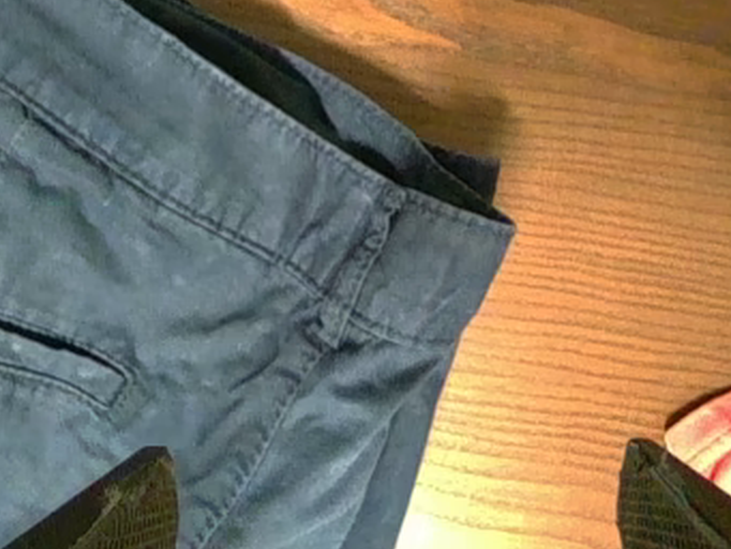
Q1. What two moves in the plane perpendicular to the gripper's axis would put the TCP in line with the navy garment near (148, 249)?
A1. 83 millimetres left, 27 millimetres down

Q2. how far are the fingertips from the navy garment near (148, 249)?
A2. About 165 millimetres

